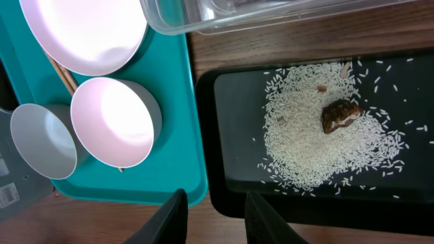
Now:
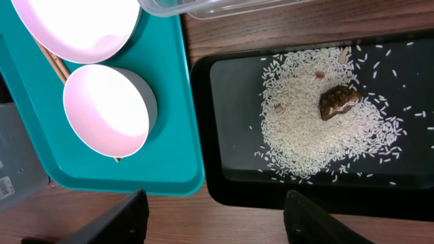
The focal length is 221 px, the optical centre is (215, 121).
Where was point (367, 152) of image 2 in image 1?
[369, 165]
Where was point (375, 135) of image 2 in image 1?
[377, 149]
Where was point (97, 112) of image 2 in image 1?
[103, 122]
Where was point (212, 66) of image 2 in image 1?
[216, 79]
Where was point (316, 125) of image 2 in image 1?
[318, 137]
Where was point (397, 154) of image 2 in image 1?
[399, 168]
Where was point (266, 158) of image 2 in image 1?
[269, 170]
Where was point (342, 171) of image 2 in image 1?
[344, 184]
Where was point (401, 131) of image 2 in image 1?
[403, 145]
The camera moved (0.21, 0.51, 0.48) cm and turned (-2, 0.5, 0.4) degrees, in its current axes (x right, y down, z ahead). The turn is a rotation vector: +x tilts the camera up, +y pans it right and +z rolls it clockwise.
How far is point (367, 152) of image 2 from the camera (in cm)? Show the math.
In image 1: (369, 165)
Lens distortion: small
Without the rotation = (369, 165) rotated by (2, -0.5, -0.4) degrees = (365, 156)
Parallax in y = 156 - 152 = 4 px, too small to triangulate
Depth by eye ≈ 24.9 cm
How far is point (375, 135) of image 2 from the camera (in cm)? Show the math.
In image 1: (377, 149)
Lens distortion: small
Without the rotation = (377, 149) rotated by (2, -0.5, -0.4) degrees = (374, 140)
Parallax in y = 140 - 135 = 5 px, too small to triangulate
Depth by eye ≈ 24.1 cm
